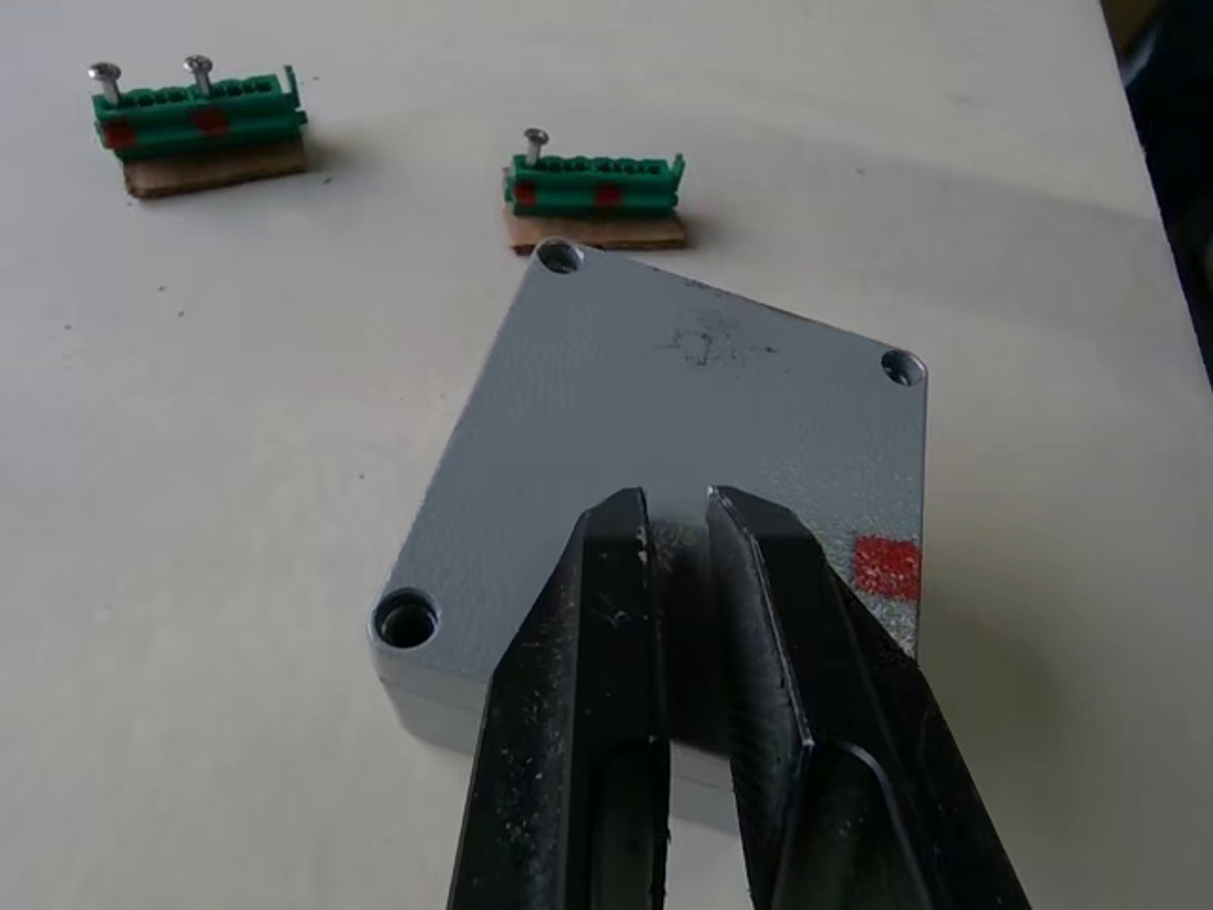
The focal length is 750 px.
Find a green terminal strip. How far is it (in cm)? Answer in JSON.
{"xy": [154, 122], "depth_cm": 18.3}
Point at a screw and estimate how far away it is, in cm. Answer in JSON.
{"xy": [103, 74], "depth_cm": 17.3}
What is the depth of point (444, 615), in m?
0.10
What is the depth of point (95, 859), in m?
0.12
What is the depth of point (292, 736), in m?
0.13
